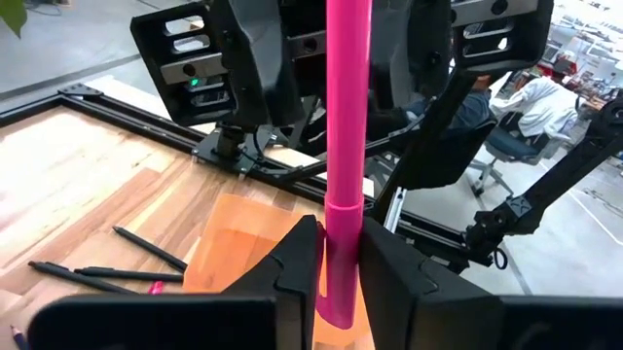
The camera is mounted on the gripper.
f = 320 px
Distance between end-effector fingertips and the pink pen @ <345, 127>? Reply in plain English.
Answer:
Around 42 mm, I'd say.
